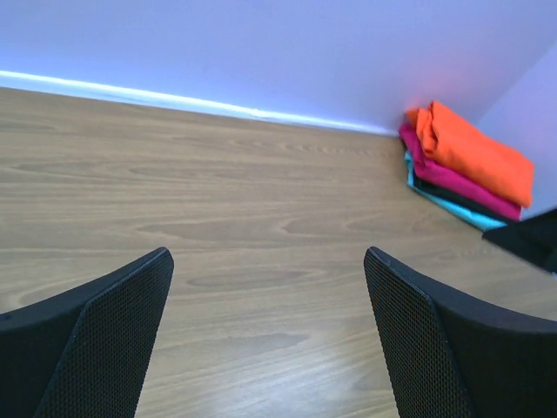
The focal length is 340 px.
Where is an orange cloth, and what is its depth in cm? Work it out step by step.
Pixel: (449, 139)
Endpoints: (406, 112), (531, 190)
Span in pixels = sqrt((531 - 406)^2 + (190 - 112)^2) = 147 px
Physical span ≈ 28.6 cm
Depth = focal length * physical span / span in pixels = 340 * 28.6 / 147 = 66.1 cm
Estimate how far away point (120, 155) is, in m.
0.455
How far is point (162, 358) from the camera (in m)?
0.324
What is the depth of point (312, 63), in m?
0.588
